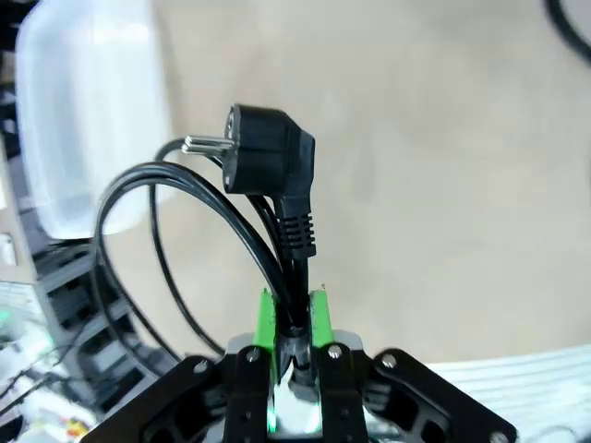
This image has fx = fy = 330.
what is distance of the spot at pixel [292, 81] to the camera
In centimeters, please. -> 34.0 cm
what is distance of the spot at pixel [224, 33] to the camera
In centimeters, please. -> 34.5 cm
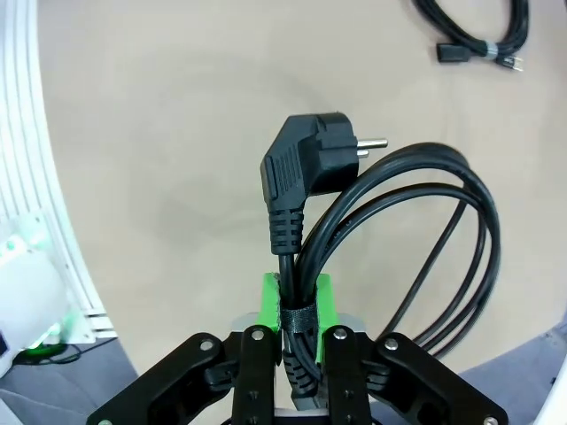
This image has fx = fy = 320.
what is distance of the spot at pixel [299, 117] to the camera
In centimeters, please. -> 13.5 cm
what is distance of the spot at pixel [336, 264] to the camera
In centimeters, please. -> 28.5 cm
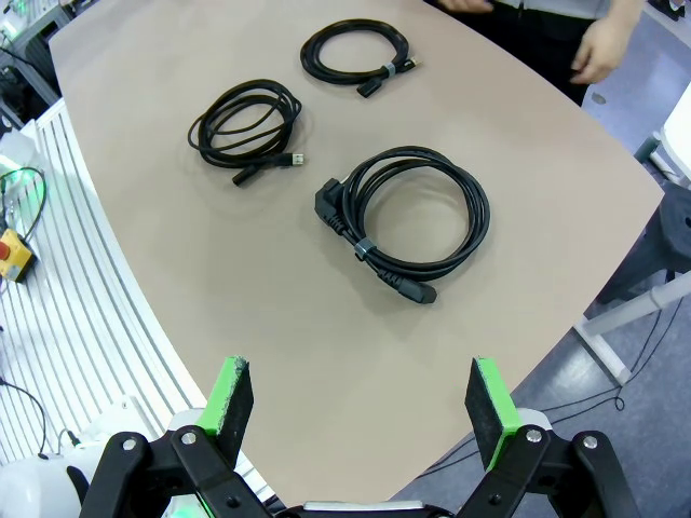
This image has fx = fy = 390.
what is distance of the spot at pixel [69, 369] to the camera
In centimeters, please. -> 53.0 cm
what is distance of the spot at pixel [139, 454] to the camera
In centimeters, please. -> 8.6 cm
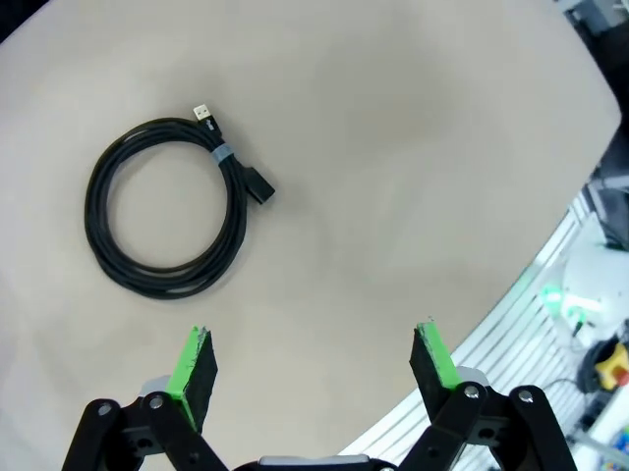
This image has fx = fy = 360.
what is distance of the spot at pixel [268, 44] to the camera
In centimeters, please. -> 31.5 cm
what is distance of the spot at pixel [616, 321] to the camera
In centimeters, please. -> 45.2 cm
